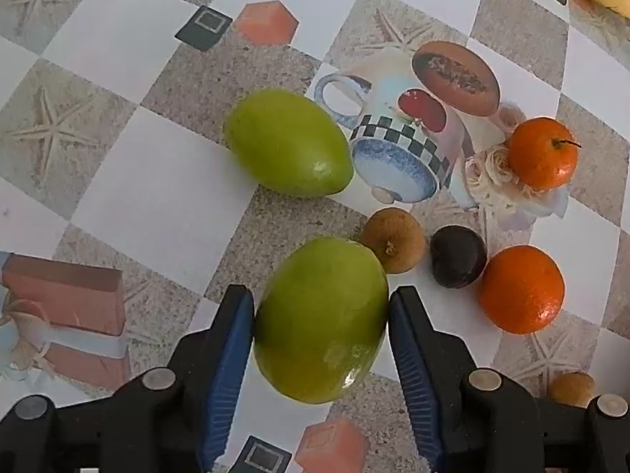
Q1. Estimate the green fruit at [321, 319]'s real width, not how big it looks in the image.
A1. 0.034 m

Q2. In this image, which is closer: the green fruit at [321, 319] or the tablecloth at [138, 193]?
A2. the green fruit

